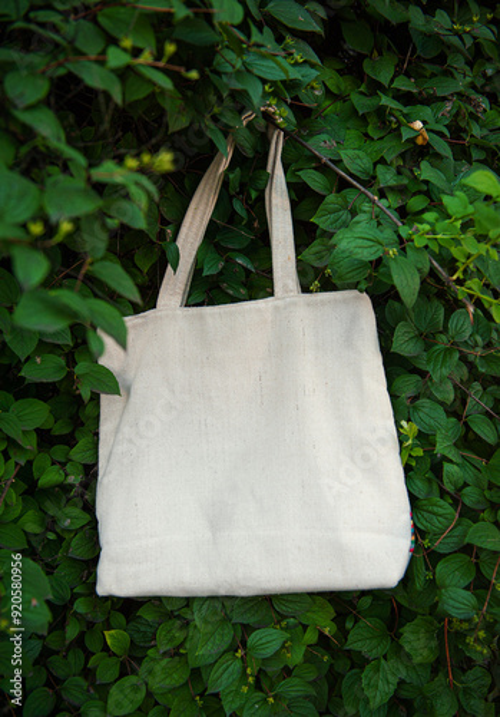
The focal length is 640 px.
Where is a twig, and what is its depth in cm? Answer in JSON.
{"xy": [370, 197], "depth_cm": 86.1}
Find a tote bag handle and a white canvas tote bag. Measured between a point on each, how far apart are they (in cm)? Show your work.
Tote bag handle: at (204, 215), depth ≈ 90.0 cm
White canvas tote bag: at (251, 435), depth ≈ 86.4 cm
Gap across the image ≈ 31.1 cm
Depth gap = 90.0 - 86.4 = 3.6 cm
Straight-line distance = sqrt(gap across the image^2 + depth gap^2) = sqrt(31.1^2 + 3.6^2) = 31.3 cm
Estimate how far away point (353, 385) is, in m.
0.847
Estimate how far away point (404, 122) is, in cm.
88.9
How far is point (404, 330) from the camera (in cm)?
87.3
